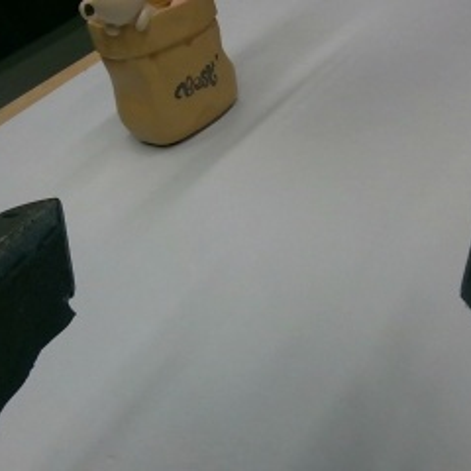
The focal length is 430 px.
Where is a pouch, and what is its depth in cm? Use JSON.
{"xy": [165, 71], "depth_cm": 24.9}
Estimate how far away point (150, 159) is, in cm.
27.8
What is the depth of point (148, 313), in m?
0.189
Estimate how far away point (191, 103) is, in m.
0.266
